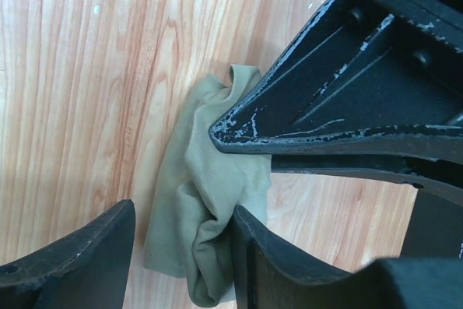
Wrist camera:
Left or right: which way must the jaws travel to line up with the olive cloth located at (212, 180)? right
